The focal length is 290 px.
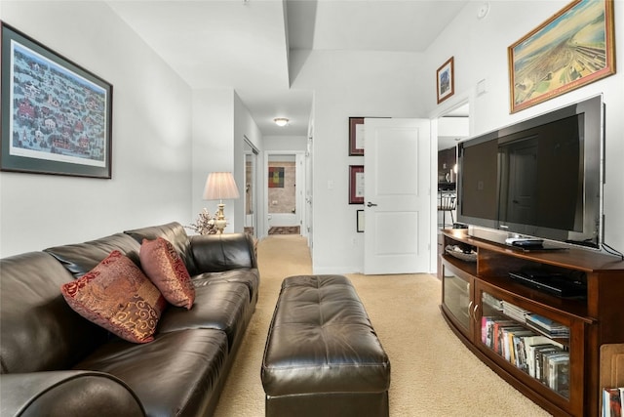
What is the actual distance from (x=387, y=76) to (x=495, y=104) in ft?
5.57

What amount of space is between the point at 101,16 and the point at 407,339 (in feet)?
10.4

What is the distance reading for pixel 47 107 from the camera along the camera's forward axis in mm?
1572

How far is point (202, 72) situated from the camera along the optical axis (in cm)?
326

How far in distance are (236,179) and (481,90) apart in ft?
9.70

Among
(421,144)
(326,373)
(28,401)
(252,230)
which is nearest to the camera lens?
(28,401)

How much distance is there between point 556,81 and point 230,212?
3.39m

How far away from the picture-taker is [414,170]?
362 centimetres

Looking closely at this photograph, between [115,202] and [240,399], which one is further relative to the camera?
[115,202]

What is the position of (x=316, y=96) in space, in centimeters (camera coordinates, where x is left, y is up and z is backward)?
(-6, 145, -372)

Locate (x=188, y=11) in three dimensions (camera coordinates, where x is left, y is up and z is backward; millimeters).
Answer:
(926, 1479, -2160)

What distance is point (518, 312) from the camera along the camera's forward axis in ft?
5.13

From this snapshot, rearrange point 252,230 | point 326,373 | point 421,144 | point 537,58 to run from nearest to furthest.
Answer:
point 326,373 → point 537,58 → point 421,144 → point 252,230

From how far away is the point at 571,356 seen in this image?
4.13 feet

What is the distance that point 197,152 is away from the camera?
12.3ft

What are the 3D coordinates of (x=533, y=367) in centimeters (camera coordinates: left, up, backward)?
(-113, -81, -146)

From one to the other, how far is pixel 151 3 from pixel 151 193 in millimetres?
1533

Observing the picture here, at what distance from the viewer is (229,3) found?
6.81 feet

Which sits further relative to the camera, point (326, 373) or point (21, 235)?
point (21, 235)

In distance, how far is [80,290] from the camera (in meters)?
1.12

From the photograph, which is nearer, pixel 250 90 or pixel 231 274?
pixel 231 274

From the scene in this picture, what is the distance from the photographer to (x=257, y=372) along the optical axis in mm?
1681

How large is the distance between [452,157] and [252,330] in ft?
21.8
